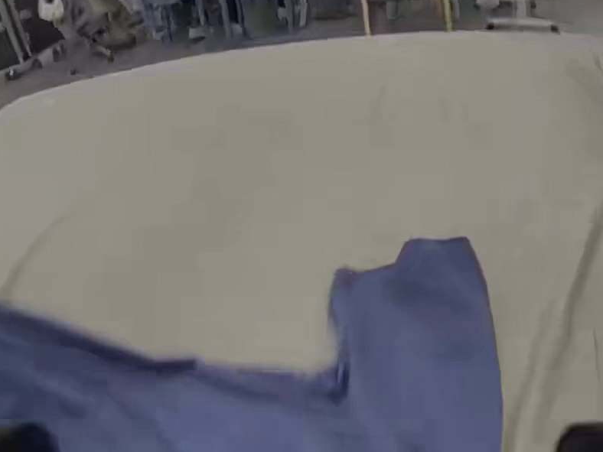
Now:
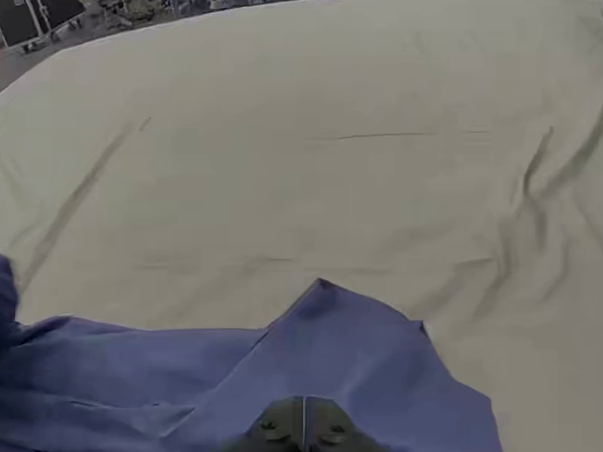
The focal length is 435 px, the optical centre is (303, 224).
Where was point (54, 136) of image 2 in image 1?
out of view
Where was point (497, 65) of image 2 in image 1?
[465, 151]
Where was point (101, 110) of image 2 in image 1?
[25, 196]
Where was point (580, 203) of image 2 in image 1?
[544, 396]
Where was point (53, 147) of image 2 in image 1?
out of view
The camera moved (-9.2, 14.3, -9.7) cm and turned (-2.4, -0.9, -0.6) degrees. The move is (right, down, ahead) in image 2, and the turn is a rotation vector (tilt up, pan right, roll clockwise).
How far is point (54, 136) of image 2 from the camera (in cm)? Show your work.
Match in image 1: out of view, so can't triangulate
Depth ≈ 75.2 cm
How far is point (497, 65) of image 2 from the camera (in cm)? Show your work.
Match in image 1: (465, 151)
Lens distortion: too large to triangulate
Depth ≈ 64.4 cm
